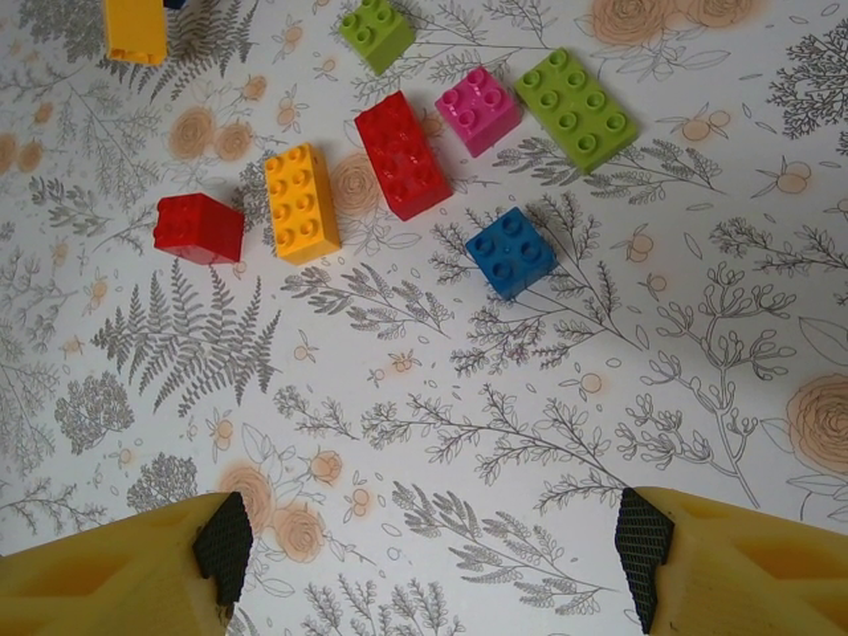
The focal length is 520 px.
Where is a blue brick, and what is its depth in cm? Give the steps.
Position in the image: (510, 252)
Edge pixels: (490, 224), (533, 283)
Apparent span = √((533 - 490)² + (283 - 224)²) = 73 px
Real span ≈ 3.5 cm
Depth = focal length · real span / apparent span = 520 · 3.5 / 73 = 24.9 cm
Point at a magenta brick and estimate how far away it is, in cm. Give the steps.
Position in the image: (478, 109)
Edge pixels: (458, 85), (500, 136)
Apparent span = √((500 - 458)² + (136 - 85)²) = 66 px
Real span ≈ 3.5 cm
Depth = focal length · real span / apparent span = 520 · 3.5 / 66 = 27.6 cm
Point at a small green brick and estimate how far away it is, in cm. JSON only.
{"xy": [584, 119], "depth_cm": 25.3}
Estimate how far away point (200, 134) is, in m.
0.360
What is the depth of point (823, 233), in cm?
21.7
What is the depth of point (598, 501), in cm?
22.9
